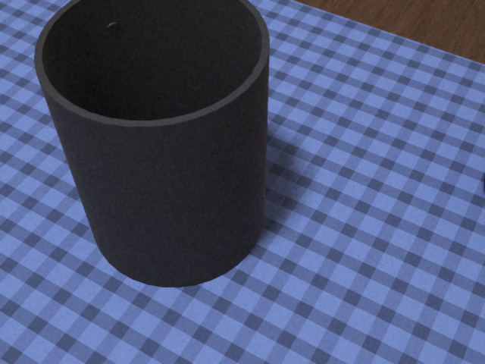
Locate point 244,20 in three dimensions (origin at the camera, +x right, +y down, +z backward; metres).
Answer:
(0.001, -0.068, -0.266)

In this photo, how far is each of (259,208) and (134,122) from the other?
103 mm

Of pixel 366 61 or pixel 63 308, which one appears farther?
pixel 366 61

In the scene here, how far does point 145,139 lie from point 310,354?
0.13m

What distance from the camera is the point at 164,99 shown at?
328 millimetres

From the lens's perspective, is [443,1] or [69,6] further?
[443,1]

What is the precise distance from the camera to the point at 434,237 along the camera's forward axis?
32.2cm

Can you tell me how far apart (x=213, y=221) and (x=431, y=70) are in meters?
0.20

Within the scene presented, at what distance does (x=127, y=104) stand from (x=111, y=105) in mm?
10

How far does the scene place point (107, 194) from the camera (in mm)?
255

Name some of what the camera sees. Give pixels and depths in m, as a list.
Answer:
- mug (167,170): 0.236 m

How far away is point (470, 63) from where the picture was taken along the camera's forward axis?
0.41 metres

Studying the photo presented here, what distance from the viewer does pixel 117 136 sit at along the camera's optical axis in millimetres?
222

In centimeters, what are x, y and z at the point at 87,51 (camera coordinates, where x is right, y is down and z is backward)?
(-6.9, -5.8, -28.1)

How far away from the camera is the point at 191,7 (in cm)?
28.2

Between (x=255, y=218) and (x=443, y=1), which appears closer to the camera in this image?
(x=255, y=218)

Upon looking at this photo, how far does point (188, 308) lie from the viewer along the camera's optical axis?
299mm

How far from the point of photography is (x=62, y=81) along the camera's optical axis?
0.27 meters
